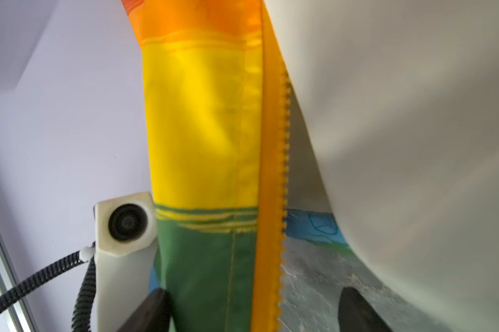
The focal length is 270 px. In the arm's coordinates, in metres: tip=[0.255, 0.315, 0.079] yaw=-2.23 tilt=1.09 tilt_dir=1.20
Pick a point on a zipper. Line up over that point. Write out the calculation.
Zipper: at (275, 229)
Going straight down, the gripper lands at: (250, 302)
Error right in the image: about -0.007 m (measured in the arm's xy plane; from this camera angle, the point appears right of the landing spot)
Error up in the image: about 0.022 m
Image right, in the arm's axes = (cos(yaw), sin(yaw)) = (cos(-2.23), sin(-2.23)) = (-0.612, -0.790)
Image up, in the arm's axes = (-sin(yaw), cos(yaw)) = (0.790, -0.612)
Move = error right * image right + error up * image up = -0.007 * (-0.612, -0.790) + 0.022 * (0.790, -0.612) = (0.022, -0.008) m
New position = tip + move = (0.255, 0.315) + (0.022, -0.008) = (0.277, 0.307) m
Length of the move = sqrt(0.022^2 + (-0.008)^2) = 0.023 m
Lined up already (within 0.02 m)? 0.023 >= 0.02, so no
